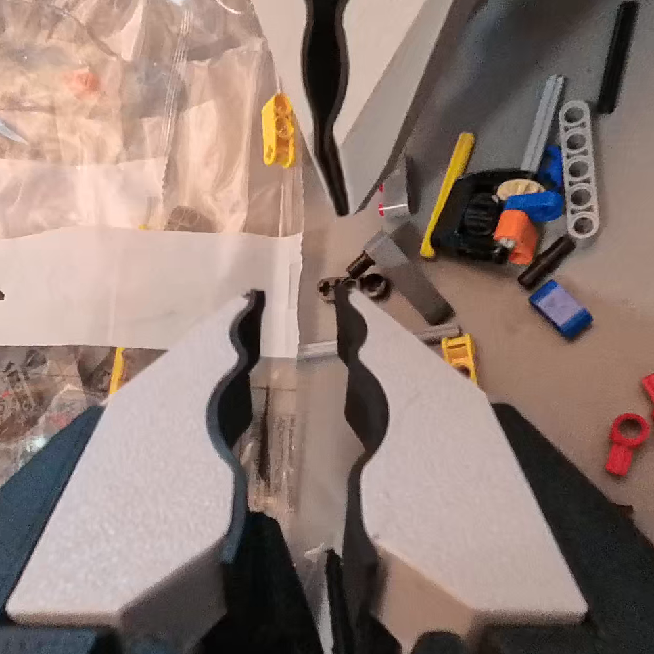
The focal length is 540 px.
> Which object lies further away from the lens, the spot at (528, 509) or the spot at (460, 1)?
the spot at (460, 1)
> Camera-to-spot at (184, 92) range?
215 mm
> nearer the camera? the spot at (173, 530) or the spot at (268, 214)
the spot at (173, 530)
> What distance separates the spot at (528, 509) from the spot at (460, 1)?
96 mm
> farther from camera: the spot at (650, 612) or the spot at (92, 422)?
the spot at (92, 422)
